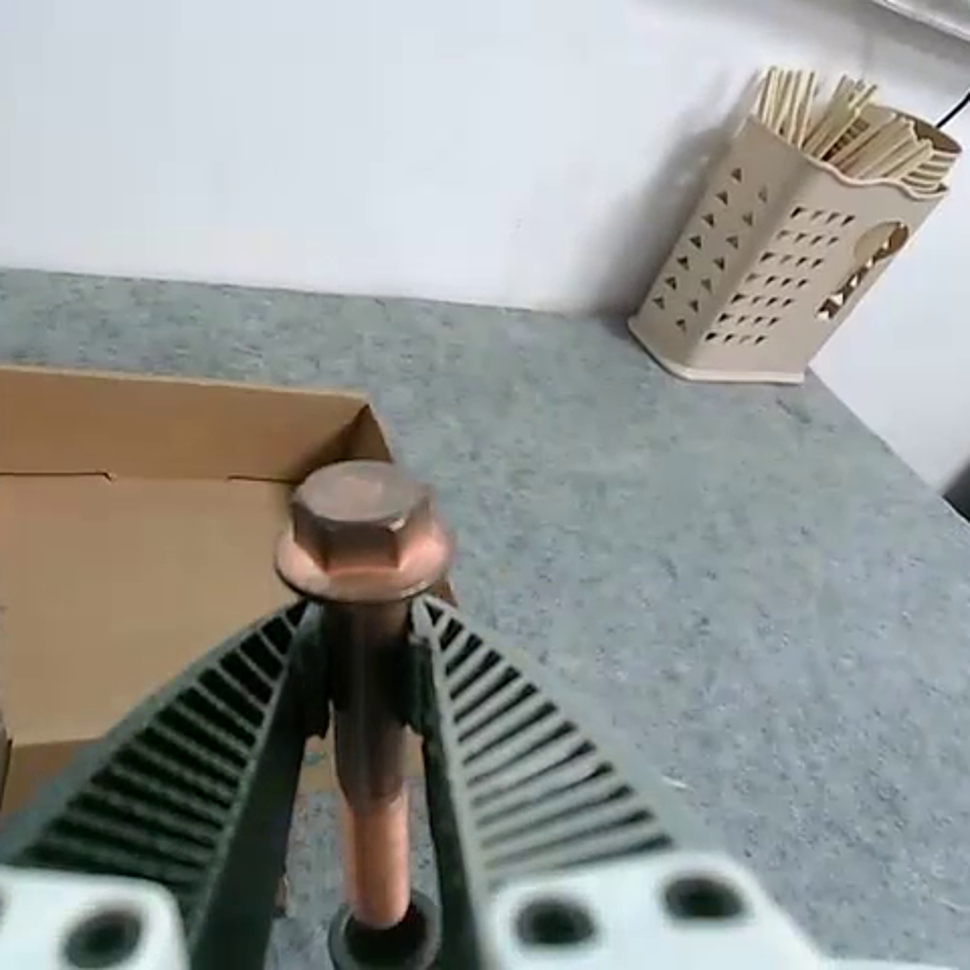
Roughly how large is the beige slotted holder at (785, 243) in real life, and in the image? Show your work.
True size ~ 15.8 cm
Edges: (709, 380), (837, 171)
Apparent size = sqrt((837 - 709)**2 + (380 - 171)**2) = 245 px
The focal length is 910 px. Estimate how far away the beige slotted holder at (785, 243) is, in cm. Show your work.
Distance from the camera = focal length * true size / apparent size = 910 * 15.8 / 245 = 58.7 cm
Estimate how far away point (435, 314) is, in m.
0.600
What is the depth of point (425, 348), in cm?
56.0
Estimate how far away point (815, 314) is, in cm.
67.5
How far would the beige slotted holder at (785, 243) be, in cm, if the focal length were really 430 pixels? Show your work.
Distance from the camera = focal length * true size / apparent size = 430 * 15.8 / 245 = 27.7 cm
